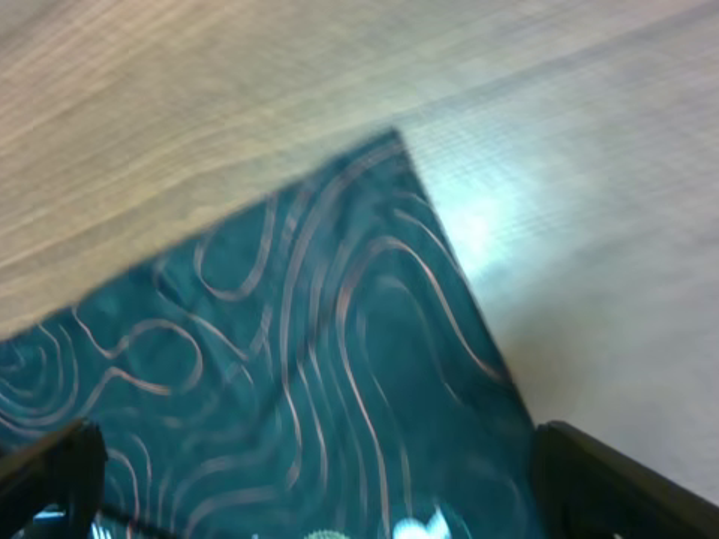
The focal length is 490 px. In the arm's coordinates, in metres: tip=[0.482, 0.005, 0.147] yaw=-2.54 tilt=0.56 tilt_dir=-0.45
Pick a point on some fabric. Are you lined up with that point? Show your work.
Fabric: pixel (279, 366)
Going straight down, the gripper lands at: (408, 352)
Gap right in the picture ≈ -0.069 m
Gap up in the picture ≈ -0.011 m
Picture right, in the arm's axes = (cos(yaw), sin(yaw)) = (cos(-2.54), sin(-2.54)) = (-0.824, -0.566)
Picture up, in the arm's axes = (-sin(yaw), cos(yaw)) = (0.566, -0.824)
Move = gap right × picture right + gap up × picture up = -0.069 × (-0.824, -0.566) + (-0.011) × (0.566, -0.824) = (0.051, 0.048) m
New position = tip + move = (0.482, 0.005) + (0.051, 0.048) = (0.533, 0.053) m
Distance to move = √(0.051² + 0.048²) = 0.070 m
Lined up (within 0.02 m)? 0.070 ≥ 0.02, so no
